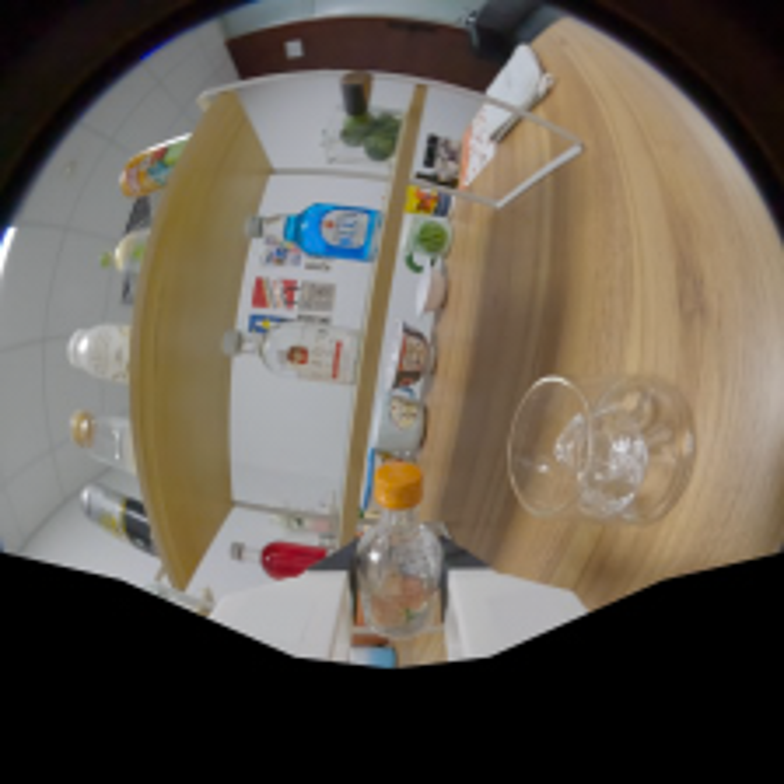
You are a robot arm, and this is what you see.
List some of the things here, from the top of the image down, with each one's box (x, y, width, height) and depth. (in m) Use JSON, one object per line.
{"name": "wooden shelf", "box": [130, 91, 140, 497], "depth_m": 0.204}
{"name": "blue liquid bottle", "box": [262, 203, 120, 59], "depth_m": 0.177}
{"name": "glass jar", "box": [224, 322, 136, 63], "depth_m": 0.185}
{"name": "red liquid bottle", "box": [231, 542, 98, 39], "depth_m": 0.220}

